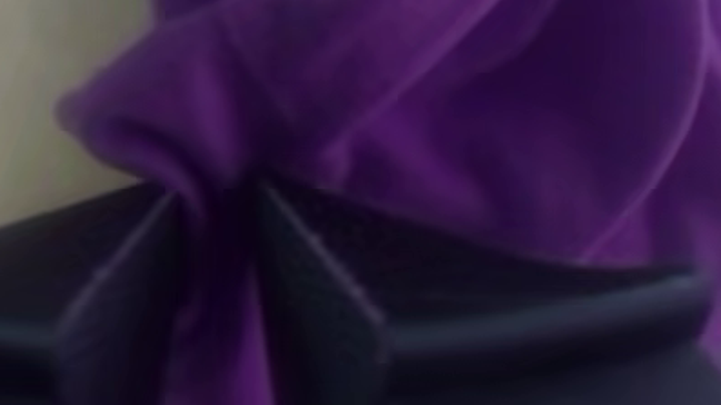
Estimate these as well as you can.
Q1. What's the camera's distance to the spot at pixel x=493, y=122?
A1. Depth: 13.3 centimeters.

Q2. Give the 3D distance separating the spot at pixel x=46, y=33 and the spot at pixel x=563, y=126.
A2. Estimated: 11.4 centimeters.

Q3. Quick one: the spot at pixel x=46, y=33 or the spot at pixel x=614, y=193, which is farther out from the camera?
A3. The more distant is the spot at pixel x=614, y=193.

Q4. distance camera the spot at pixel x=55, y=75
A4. Its depth is about 11.7 centimeters.

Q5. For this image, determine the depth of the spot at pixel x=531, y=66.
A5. Depth: 12.9 centimeters.

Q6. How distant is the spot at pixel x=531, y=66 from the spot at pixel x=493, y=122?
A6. Close to 1.4 centimeters.

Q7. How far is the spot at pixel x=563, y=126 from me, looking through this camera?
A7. About 13.3 centimeters from the camera.

